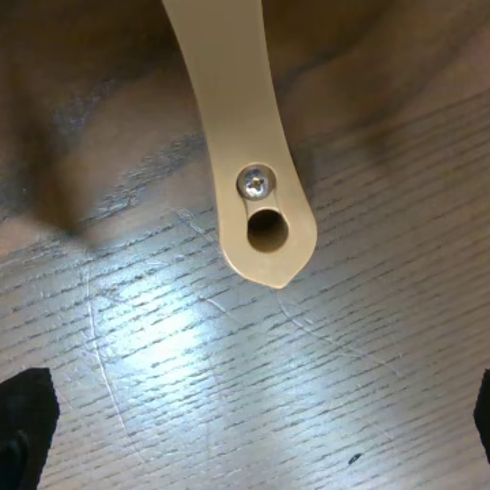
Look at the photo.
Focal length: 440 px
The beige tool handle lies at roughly 0.114 metres from the camera.
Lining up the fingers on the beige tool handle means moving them 0.001 metres right and 0.026 metres up.
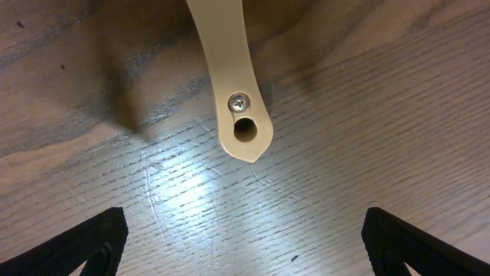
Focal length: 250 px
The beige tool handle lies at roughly 0.114 metres from the camera.
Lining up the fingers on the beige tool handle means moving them 0.001 metres right and 0.026 metres up.
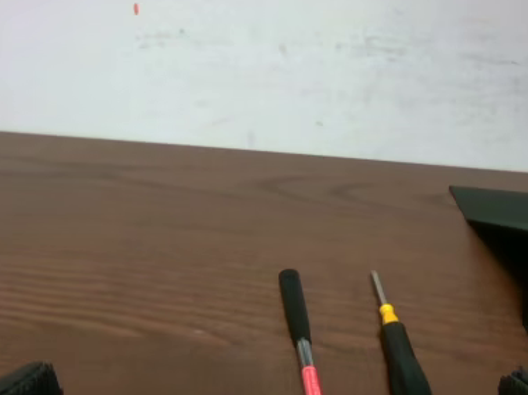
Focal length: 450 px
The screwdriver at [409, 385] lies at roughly 0.280 metres from the camera.
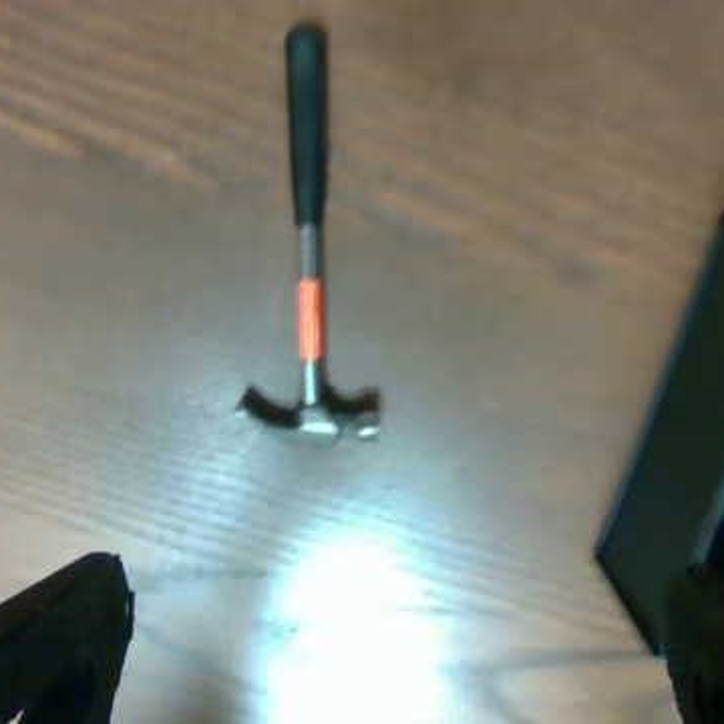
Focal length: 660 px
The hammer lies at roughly 0.313 metres from the camera.
